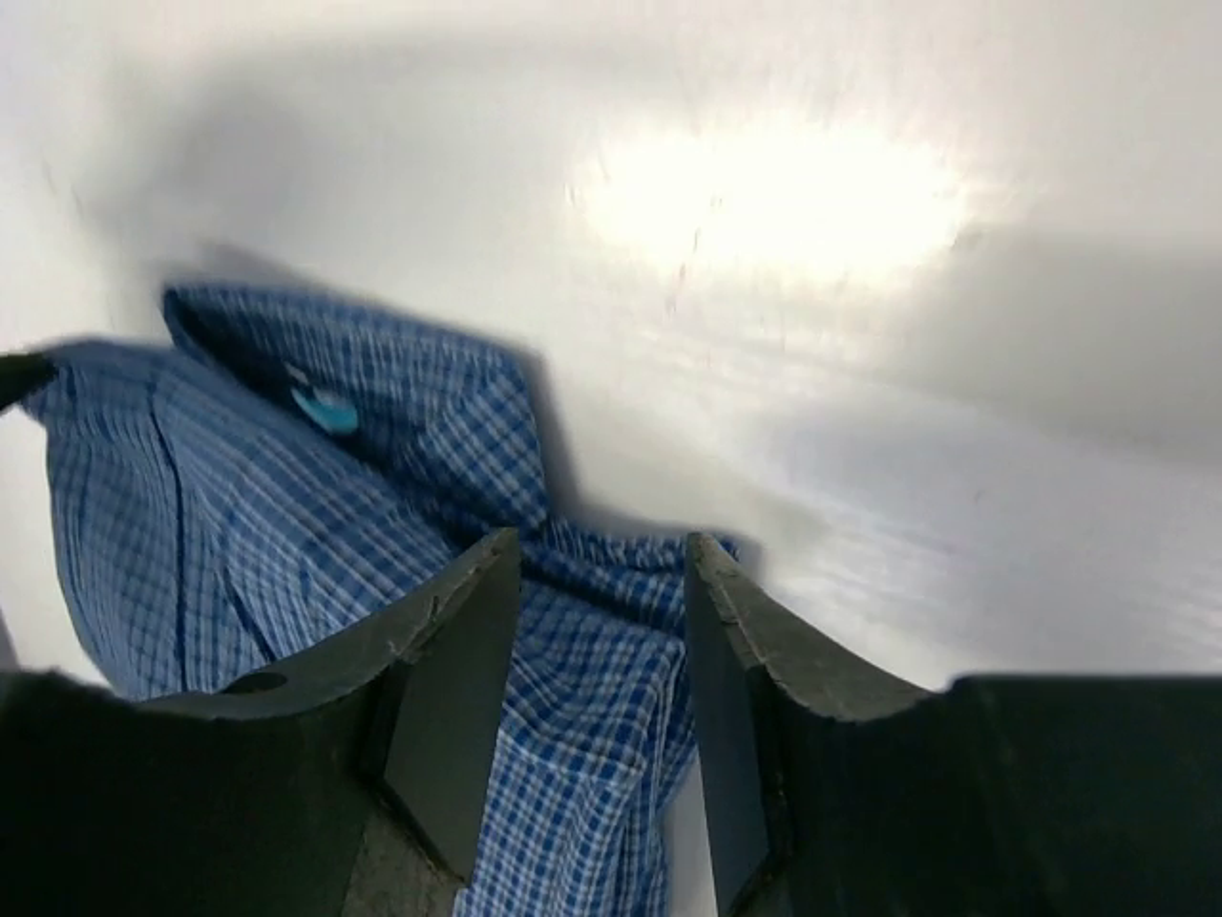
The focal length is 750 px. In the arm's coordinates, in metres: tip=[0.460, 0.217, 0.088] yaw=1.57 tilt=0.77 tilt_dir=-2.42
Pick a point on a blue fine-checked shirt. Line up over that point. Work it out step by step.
Blue fine-checked shirt: pixel (230, 516)
Spot straight below the gripper: (738, 461)
Offset right in the image ≈ -0.145 m
Offset up in the image ≈ -0.028 m
Image right, in the arm's axes = (cos(yaw), sin(yaw)) = (cos(1.57), sin(1.57)) = (0.001, 1.000)
Image up, in the arm's axes = (-sin(yaw), cos(yaw)) = (-1.000, 0.001)
Move = offset right × image right + offset up × image up = -0.145 × (0.001, 1.000) + (-0.028) × (-1.000, 0.001) = (0.028, -0.145) m
Goal = tip + move = (0.460, 0.217) + (0.028, -0.145) = (0.488, 0.072) m
Distance to move = √(0.028² + (-0.145)²) = 0.148 m
Lined up before the move (within 0.02 m)? 0.148 ≥ 0.02, so no
